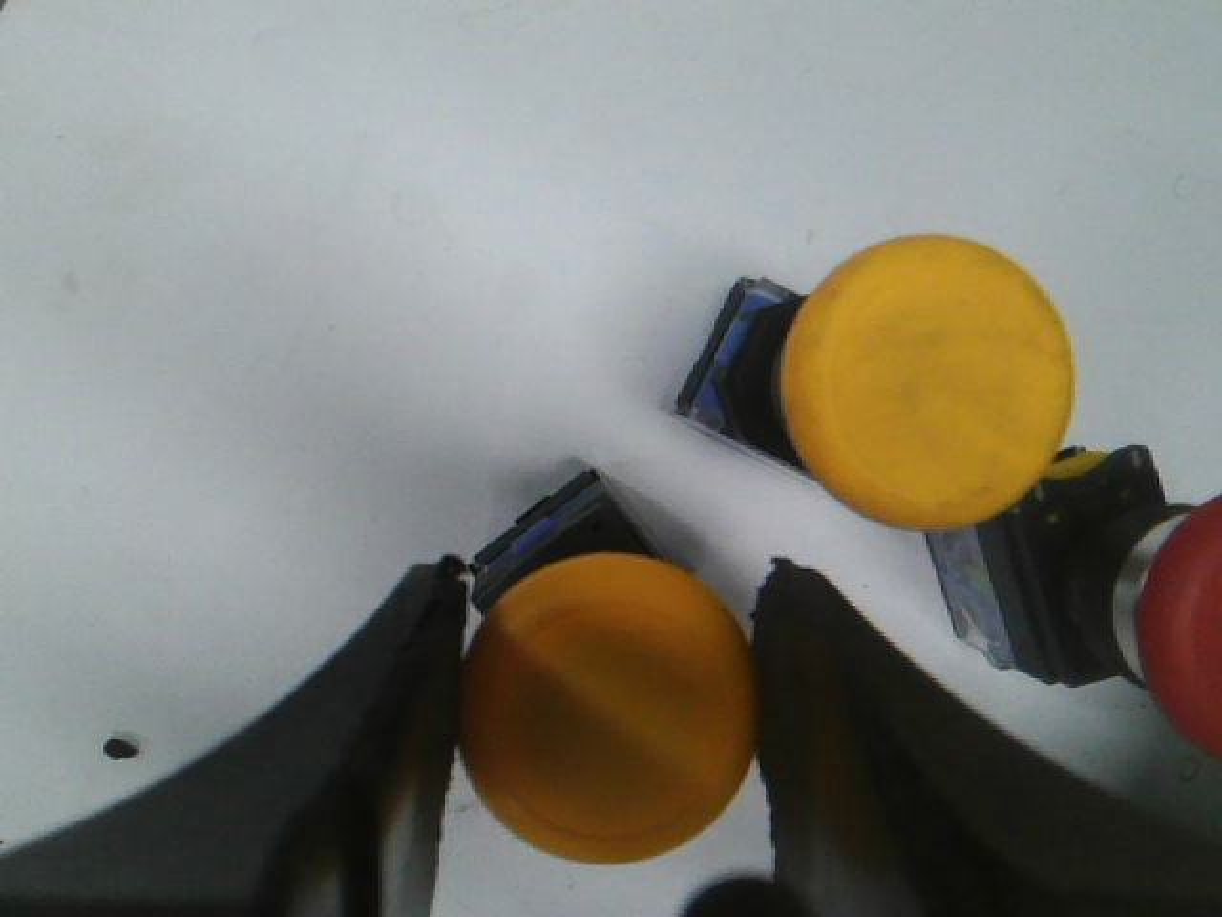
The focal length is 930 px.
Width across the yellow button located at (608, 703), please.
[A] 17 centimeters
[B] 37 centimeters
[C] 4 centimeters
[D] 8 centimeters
C

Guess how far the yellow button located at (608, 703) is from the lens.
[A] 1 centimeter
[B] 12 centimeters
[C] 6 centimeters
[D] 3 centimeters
B

